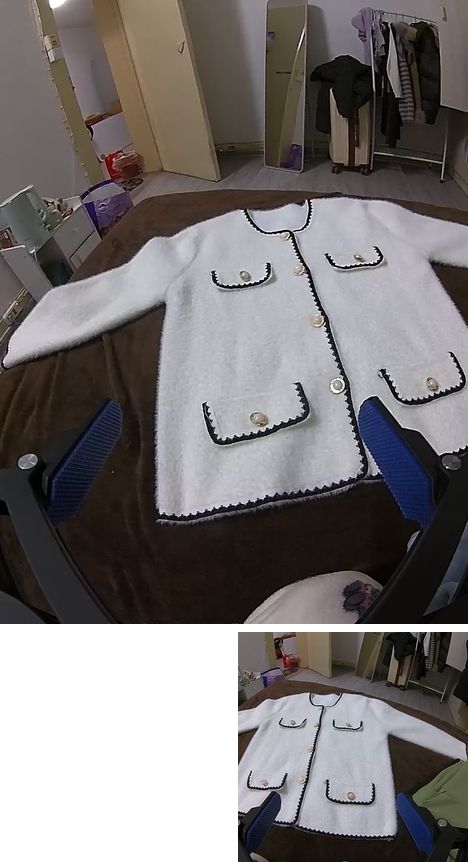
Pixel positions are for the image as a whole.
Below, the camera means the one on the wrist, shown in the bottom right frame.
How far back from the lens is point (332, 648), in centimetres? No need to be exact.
Approximately 204 cm.
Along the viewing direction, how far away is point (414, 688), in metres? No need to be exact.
Estimated at 1.93 m.
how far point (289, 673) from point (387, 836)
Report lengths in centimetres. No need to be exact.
They're about 262 cm apart.
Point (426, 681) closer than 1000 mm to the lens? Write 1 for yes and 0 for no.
0
